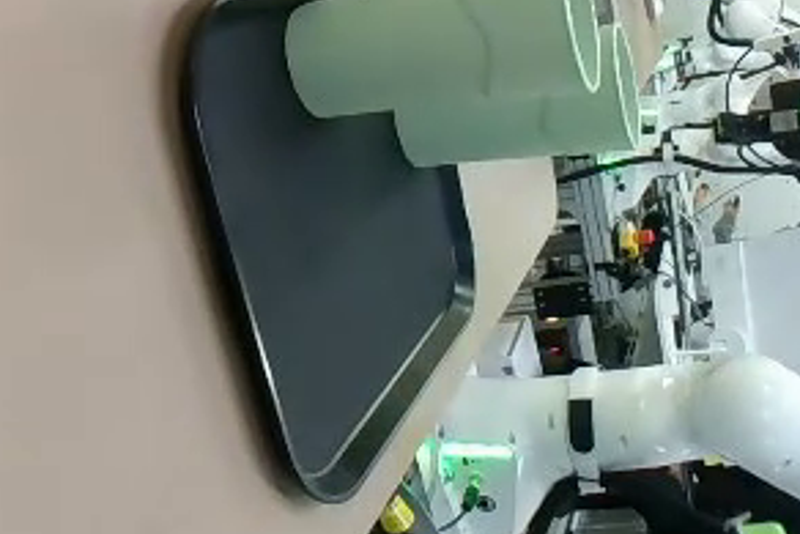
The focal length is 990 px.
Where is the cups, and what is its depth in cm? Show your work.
Pixel: (439, 42)
Edge pixels: (286, 39), (592, 10)
Span in pixels = √((592 − 286)² + (39 − 10)²) = 307 px
True span ≈ 16.7 cm
Depth = focal length × true span ÷ span in pixels = 990 × 16.7 ÷ 307 = 53.9 cm
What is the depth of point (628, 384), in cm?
101.9
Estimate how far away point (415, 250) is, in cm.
67.7
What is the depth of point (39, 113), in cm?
33.5
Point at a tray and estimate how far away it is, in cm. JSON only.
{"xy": [332, 288], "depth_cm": 55.0}
